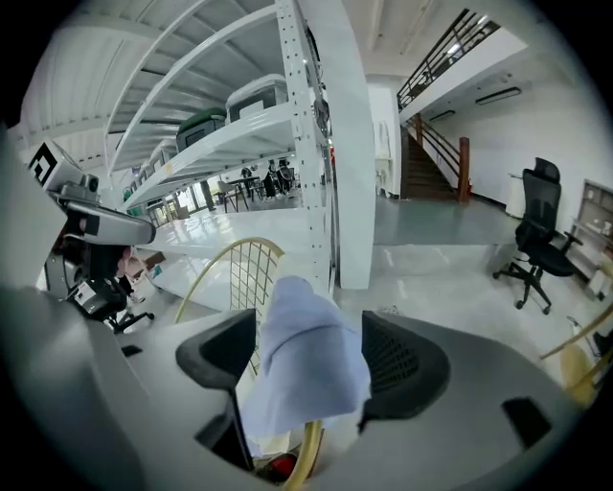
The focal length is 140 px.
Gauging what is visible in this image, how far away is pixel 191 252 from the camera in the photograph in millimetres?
640

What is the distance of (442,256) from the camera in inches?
36.83

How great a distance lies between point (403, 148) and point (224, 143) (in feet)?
9.576

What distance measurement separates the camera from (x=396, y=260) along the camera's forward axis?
3.491ft

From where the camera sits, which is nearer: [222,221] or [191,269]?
[222,221]

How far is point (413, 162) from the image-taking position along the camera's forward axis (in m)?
2.795

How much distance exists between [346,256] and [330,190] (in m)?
0.443

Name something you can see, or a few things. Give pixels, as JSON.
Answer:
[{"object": "blue cloth", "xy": [306, 369]}]

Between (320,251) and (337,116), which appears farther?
(337,116)

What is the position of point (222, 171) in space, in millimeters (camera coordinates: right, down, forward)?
(-682, -580, 987)

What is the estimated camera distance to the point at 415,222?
1.368 m

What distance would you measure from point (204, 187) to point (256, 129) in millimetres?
5546

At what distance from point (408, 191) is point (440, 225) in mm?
1554

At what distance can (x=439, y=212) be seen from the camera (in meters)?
1.541

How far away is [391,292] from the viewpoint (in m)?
0.969

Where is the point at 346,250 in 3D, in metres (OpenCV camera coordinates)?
(0.251, 0.045, 0.940)

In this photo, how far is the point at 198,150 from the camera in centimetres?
36.6
